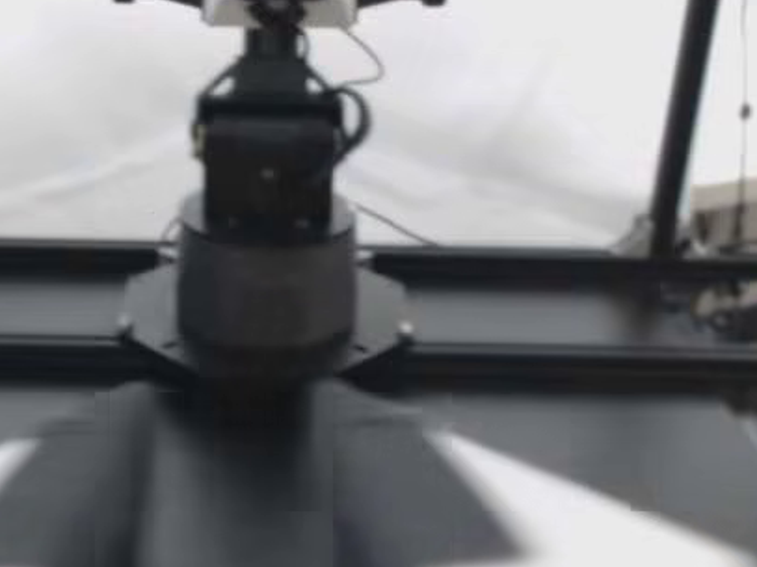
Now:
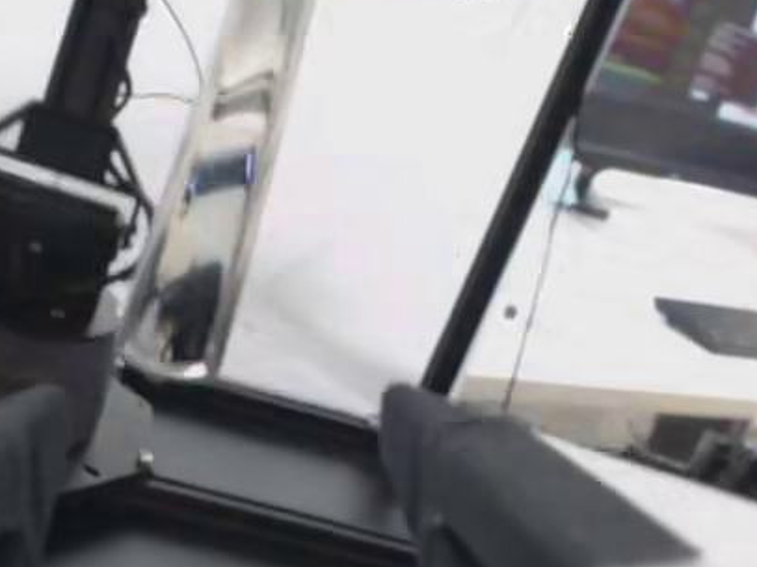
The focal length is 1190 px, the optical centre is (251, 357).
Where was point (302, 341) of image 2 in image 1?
[532, 192]
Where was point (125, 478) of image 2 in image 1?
[390, 350]
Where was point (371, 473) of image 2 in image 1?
[621, 296]
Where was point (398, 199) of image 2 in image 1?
[590, 36]
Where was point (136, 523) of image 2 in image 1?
[411, 384]
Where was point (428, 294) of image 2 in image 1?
[642, 117]
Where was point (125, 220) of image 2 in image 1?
[335, 128]
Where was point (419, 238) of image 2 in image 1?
[619, 67]
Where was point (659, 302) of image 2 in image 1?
out of view
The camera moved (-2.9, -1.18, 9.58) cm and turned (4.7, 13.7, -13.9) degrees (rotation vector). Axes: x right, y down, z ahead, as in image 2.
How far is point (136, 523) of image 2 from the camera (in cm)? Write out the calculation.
Same point in image 1: (411, 384)
Lens distortion: small
With the camera's turn undone = (411, 384) rotated by (-4.7, -13.7, 13.9) degrees = (105, 485)
Parallax in y = 485 - 523 = -38 px
Pixels from centre = 485 - 357 = 128 px
Depth = (focal length × move down - pixels from centre × move ahead) / parallax = (1190 × (-1.18) - 128 × 9.58) / (-38) = (-1404.2 - 1226.24) / (-38) = -2630.44 / (-38) = 69.2 cm
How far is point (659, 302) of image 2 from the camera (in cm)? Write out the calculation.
Same point in image 1: out of view, so can't triangulate
Depth ≈ 125.3 cm
